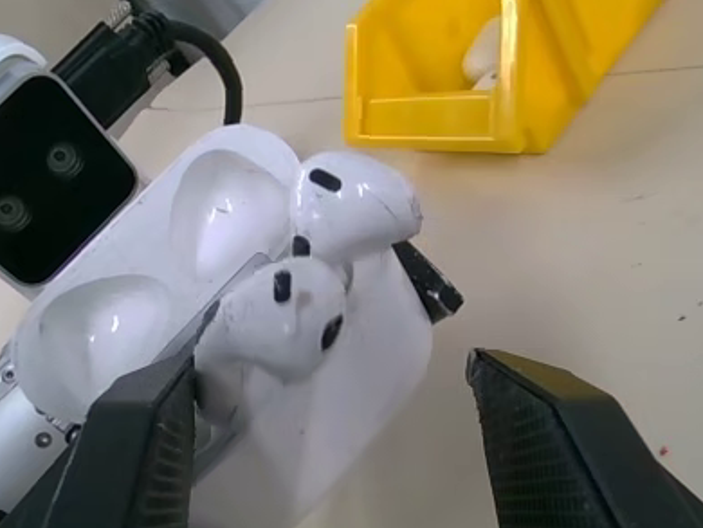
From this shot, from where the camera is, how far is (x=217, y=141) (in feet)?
0.47

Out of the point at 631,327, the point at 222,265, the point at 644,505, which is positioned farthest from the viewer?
the point at 631,327

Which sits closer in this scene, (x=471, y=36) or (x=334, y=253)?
(x=334, y=253)

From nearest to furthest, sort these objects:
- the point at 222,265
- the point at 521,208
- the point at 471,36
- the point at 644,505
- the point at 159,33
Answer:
the point at 644,505
the point at 222,265
the point at 159,33
the point at 521,208
the point at 471,36

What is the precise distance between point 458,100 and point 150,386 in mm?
303

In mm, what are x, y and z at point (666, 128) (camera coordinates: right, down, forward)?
(137, -59, 326)

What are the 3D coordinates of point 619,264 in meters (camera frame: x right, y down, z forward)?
(0.102, 0.001, 0.282)

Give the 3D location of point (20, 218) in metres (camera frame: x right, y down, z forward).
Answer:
(-0.082, -0.011, 0.173)

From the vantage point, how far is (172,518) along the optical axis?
7.3 centimetres

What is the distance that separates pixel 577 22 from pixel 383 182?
274 mm

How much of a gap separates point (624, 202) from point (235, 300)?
24.6 centimetres

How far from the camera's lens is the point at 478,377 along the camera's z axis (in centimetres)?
9.9

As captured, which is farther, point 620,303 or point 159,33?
point 620,303

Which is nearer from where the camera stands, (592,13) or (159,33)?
(159,33)

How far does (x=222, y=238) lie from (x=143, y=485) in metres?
0.08

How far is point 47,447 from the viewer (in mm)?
225

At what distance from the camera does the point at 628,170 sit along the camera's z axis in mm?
319

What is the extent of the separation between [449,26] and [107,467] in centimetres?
41.8

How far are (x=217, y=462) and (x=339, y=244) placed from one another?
3.9 cm

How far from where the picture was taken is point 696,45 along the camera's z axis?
1.177ft

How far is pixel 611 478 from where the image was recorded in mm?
66

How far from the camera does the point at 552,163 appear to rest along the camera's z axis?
1.149 feet

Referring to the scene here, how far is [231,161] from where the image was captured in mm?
141
